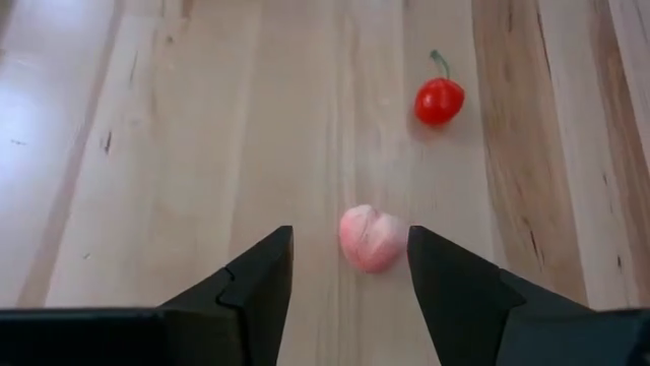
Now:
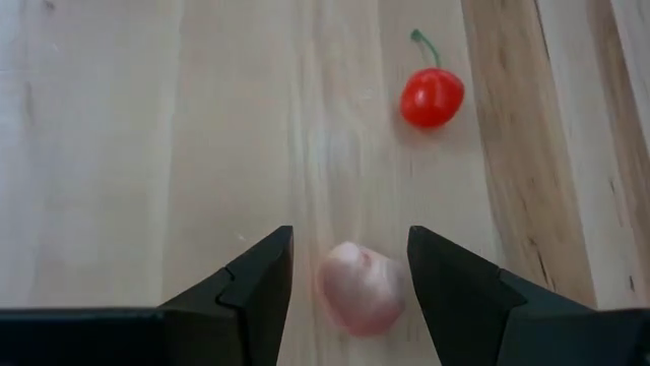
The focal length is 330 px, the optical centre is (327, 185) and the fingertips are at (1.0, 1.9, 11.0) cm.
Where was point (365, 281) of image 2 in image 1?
[374, 226]
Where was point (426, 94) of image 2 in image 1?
[432, 97]
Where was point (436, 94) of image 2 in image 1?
[441, 97]
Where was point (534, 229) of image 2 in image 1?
[528, 210]
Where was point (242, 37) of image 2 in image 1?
[297, 57]
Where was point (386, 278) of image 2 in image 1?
[390, 226]
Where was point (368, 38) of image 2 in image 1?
[393, 56]
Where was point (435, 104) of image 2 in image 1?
[440, 106]
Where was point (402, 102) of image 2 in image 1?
[415, 104]
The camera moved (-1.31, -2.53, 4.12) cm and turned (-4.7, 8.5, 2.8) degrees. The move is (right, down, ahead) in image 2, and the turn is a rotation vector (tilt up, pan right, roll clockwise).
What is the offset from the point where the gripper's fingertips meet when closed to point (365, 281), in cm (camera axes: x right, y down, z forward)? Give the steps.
Match in image 1: (374, 226)
Lens distortion: small
Without the rotation = (374, 226) rotated by (4.7, -8.5, -2.8) degrees = (326, 197)
Disparity in y = 197 − 281 = -84 px
Pixels from centre = 197 − 185 = 12 px
Depth = (focal length × move down − pixels from centre × move ahead) ÷ disparity = (330 × (-2.53) − 12 × 4.12) ÷ (-84) = (-834.9 − 49.44) ÷ (-84) = -884.34 ÷ (-84) = 10.5 cm
Right of the camera = (x − centre x) × depth ÷ focal length = (365 − 327) × 10.5 ÷ 330 = 1.2 cm
Down from the camera = (y − centre y) × depth ÷ focal length = (281 − 185) × 10.5 ÷ 330 = 3.1 cm
From the fingertips = (right, down, depth) − fingertips = (1.2, 3.1, 10.5) − (1.0, 1.9, 11.0) = (0.2, 1.2, -0.5) cm
Between the fingers? yes
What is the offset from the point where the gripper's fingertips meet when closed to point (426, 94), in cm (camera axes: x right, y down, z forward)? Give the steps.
Match in image 1: (432, 97)
Lens distortion: small
Without the rotation = (432, 97) rotated by (4.7, -8.5, -2.8) degrees = (377, 67)
Disparity in x = 377 − 426 = -49 px
Pixels from centre = 377 − 327 = 50 px
Depth = (focal length × move right − pixels from centre × move ahead) ÷ disparity = (330 × (-1.31) − 50 × 4.12) ÷ (-49) = (-432.3 − 206) ÷ (-49) = -638.3 ÷ (-49) = 13.0 cm
Right of the camera = (x − centre x) × depth ÷ focal length = (426 − 327) × 13.0 ÷ 330 = 3.9 cm
Down from the camera = (y − centre y) × depth ÷ focal length = (94 − 185) × 13.0 ÷ 330 = -3.6 cm
From the fingertips = (right, down, depth) − fingertips = (3.9, -3.6, 13.0) − (1.0, 1.9, 11.0) = (2.9, -5.5, 2.0) cm
Between the fingers? no
